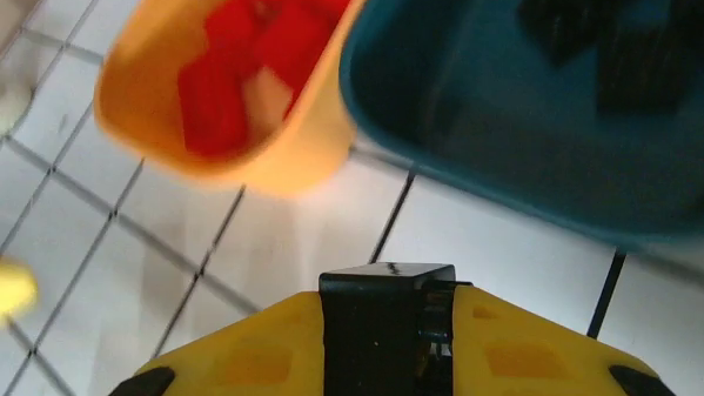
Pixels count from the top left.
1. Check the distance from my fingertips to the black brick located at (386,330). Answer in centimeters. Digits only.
2.1
